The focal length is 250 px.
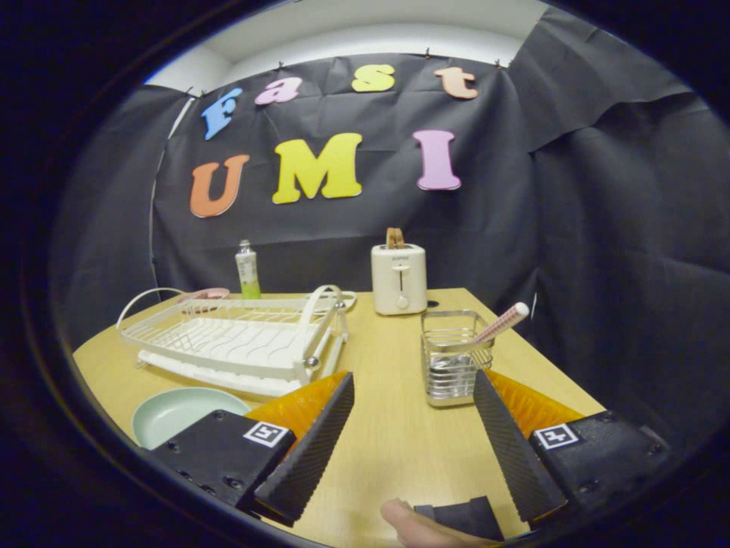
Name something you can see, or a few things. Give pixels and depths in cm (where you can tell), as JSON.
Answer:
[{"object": "pale green plate", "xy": [180, 415]}, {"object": "bottle", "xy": [248, 269], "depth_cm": 64.5}, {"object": "white dish rack", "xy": [230, 339], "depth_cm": 41.7}, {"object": "wire basket", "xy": [452, 358]}, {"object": "toaster", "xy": [399, 278], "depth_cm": 53.0}, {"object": "spoon", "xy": [499, 323]}]

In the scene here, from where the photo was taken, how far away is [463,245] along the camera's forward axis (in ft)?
2.817

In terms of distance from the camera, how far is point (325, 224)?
0.872 metres

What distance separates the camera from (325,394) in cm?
11.6

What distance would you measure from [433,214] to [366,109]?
608 mm

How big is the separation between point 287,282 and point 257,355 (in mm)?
565

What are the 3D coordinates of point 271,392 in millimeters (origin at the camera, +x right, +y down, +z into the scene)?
(-119, 155, 242)

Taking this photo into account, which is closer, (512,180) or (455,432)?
(455,432)

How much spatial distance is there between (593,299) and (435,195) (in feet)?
2.250

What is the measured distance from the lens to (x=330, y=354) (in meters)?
0.364

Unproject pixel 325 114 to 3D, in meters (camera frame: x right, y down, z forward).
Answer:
(-0.216, -0.761, 0.810)

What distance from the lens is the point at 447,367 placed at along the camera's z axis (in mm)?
225

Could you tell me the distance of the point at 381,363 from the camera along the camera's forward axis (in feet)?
1.156

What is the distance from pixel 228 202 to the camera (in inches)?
33.80

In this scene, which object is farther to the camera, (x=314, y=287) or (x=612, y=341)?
(x=314, y=287)

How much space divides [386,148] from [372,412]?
943 mm

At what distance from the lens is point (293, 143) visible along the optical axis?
83.1cm

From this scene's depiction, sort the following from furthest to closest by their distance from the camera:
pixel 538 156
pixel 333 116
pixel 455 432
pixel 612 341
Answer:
pixel 333 116
pixel 538 156
pixel 612 341
pixel 455 432
